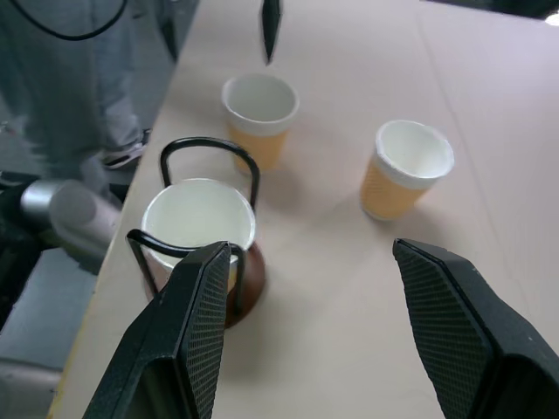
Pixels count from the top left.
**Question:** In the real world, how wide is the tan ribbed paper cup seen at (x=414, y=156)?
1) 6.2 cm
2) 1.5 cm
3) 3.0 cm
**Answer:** 1

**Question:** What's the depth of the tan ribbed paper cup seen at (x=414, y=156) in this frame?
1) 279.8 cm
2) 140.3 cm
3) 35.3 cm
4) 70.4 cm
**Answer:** 3

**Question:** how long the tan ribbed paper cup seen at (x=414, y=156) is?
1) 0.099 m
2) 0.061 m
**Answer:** 1

